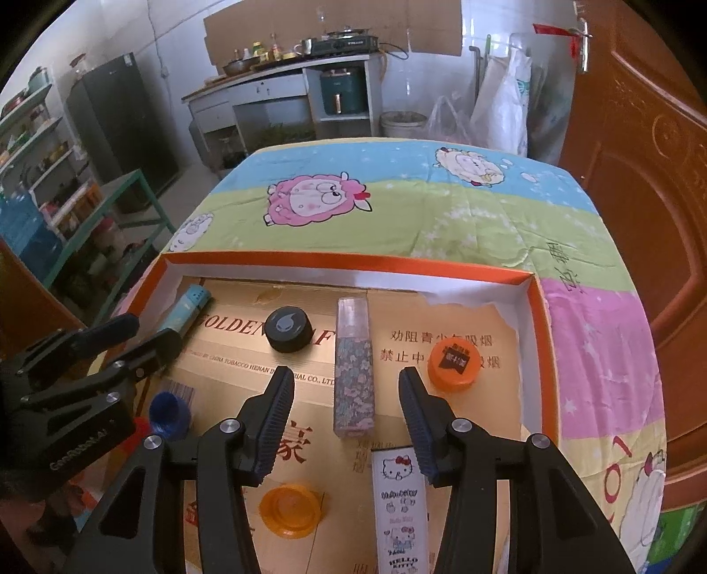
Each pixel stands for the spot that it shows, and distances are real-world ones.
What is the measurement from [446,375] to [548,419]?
0.063 meters

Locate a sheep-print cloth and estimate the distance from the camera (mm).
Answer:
(398, 221), 235 mm

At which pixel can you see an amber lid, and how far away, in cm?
[290, 508], 10.6 cm

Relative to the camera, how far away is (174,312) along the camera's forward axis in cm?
18.2

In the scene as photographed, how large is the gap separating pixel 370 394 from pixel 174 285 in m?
0.208

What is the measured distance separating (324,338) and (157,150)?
276.2 centimetres

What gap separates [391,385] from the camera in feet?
0.479

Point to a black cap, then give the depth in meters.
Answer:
(288, 329), 0.164 meters

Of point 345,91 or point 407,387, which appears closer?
point 407,387

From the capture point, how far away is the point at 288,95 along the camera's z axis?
1142mm

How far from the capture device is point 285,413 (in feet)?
0.332

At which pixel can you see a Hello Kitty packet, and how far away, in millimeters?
(400,499), 100 millimeters

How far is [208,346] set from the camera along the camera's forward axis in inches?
6.91

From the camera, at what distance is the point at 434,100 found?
4.345 feet

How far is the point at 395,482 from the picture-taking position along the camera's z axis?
105 millimetres

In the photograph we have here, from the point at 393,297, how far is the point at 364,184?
16.1cm

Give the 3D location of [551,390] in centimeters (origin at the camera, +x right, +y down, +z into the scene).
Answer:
(10.4, 4.5, 10.6)

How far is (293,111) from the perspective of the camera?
144.0cm

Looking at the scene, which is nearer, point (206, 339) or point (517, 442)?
point (517, 442)

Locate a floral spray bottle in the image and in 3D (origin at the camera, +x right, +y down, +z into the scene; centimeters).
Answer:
(354, 371), at (0.3, 3.4, 13.3)

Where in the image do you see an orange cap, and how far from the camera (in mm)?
(455, 364), 135 mm

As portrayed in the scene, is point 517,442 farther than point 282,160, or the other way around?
point 282,160

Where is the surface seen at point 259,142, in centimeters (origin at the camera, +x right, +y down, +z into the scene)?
(-59.9, -107.7, 153.9)
